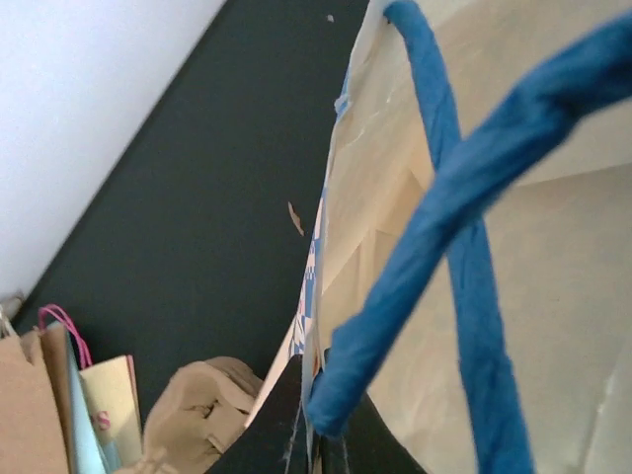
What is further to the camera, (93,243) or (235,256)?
(93,243)

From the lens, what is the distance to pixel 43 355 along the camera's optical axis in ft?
1.444

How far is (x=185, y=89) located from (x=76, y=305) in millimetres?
318

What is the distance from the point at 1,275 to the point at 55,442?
0.240 metres

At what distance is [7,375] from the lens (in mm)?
440

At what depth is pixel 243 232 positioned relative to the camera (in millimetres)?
433

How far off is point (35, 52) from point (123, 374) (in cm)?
36.4

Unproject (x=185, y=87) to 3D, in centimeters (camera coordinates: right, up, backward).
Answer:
(-17.3, 20.1, -50.7)

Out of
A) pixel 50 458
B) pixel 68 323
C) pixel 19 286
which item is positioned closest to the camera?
pixel 50 458

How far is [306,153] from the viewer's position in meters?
0.424

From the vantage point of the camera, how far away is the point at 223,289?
42.9cm

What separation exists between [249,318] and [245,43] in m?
0.338

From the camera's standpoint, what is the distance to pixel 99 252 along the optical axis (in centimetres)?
50.7

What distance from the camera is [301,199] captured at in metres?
0.415

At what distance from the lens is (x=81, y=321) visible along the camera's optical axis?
19.54 inches

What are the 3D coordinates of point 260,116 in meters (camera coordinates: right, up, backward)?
(-0.067, 0.146, -0.455)

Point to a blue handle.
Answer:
(464,197)

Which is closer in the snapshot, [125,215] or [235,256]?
[235,256]
